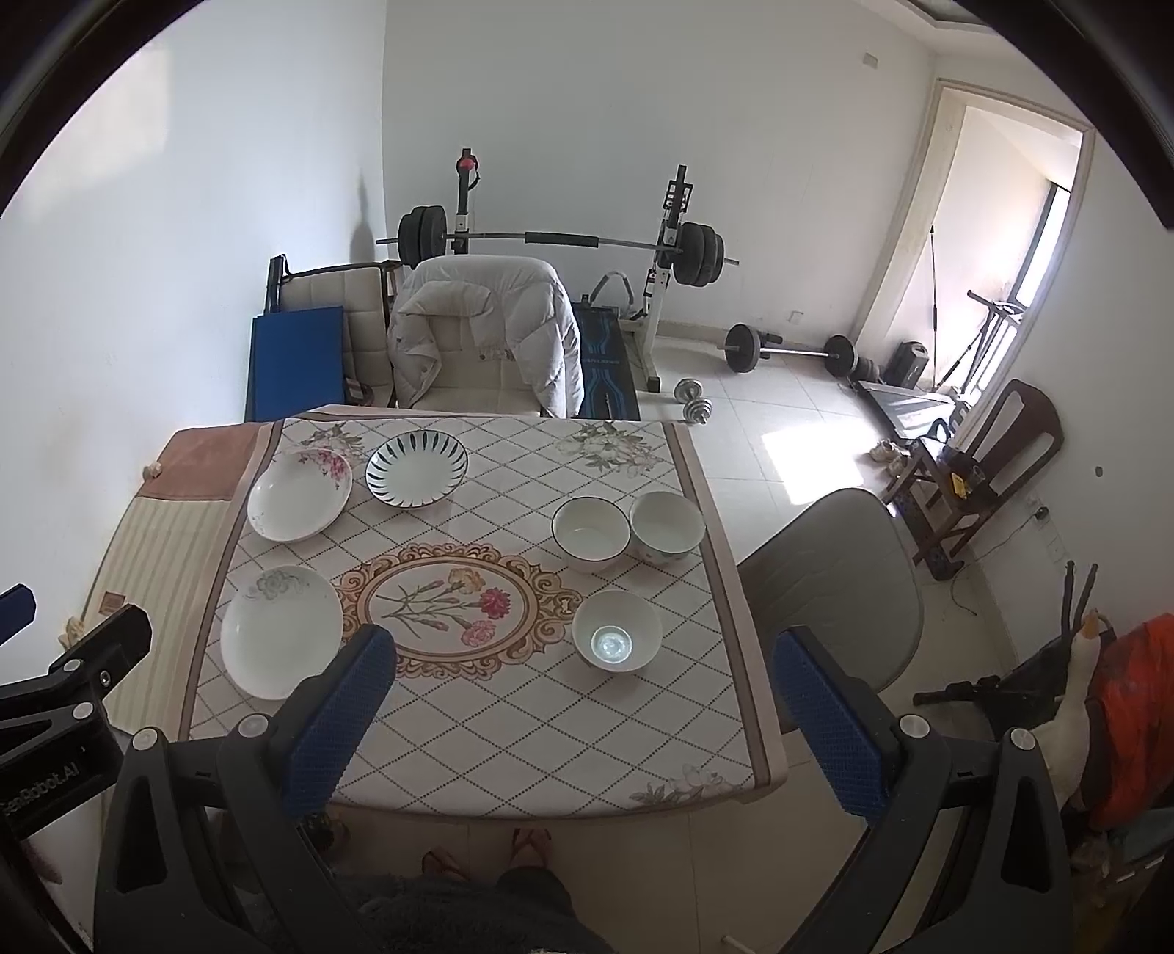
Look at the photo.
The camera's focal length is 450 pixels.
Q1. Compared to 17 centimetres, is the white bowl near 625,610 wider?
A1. No.

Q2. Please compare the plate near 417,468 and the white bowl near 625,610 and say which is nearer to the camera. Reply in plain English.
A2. I'd say the white bowl.

